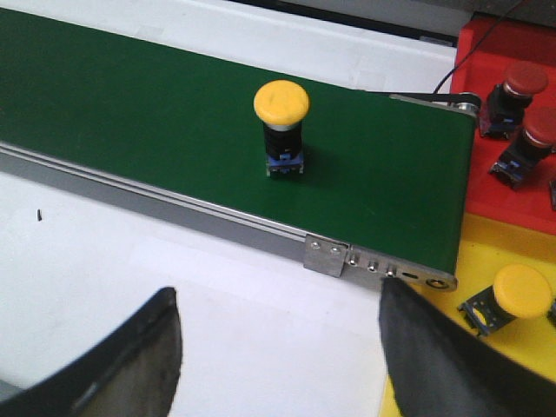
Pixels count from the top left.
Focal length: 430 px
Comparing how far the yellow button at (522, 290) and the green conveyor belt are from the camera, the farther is the green conveyor belt.
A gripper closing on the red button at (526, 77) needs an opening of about 4 cm.
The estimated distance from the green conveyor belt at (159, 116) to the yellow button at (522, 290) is 31 cm.
